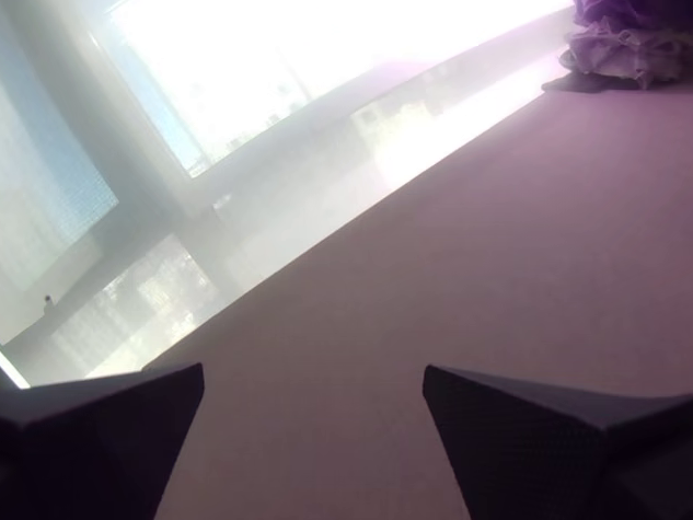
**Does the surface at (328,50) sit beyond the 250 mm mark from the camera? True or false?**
true

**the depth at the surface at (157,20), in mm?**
approx. 496 mm

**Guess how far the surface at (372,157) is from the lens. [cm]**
approx. 68.5 cm

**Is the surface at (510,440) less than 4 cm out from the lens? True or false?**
false

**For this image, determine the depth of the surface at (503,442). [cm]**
approx. 6.7 cm

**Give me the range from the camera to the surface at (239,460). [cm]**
approx. 22.7 cm

